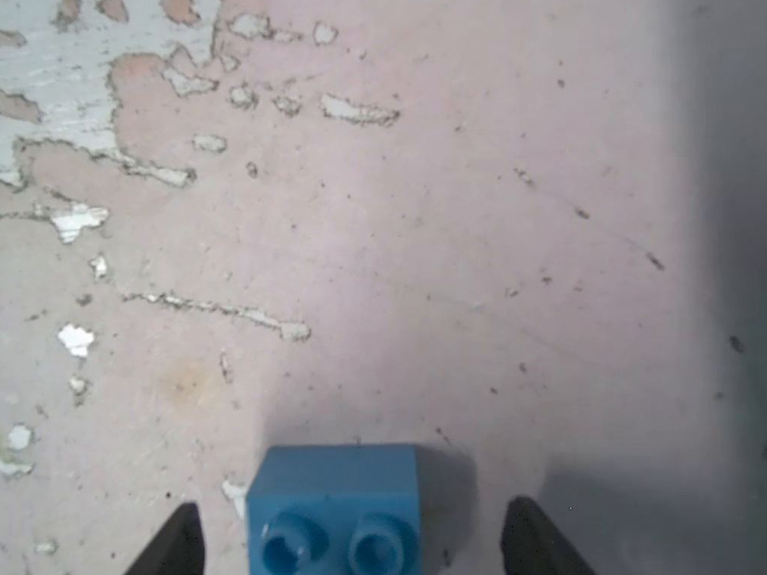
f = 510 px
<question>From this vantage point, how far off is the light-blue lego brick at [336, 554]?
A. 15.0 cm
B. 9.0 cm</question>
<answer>B.</answer>
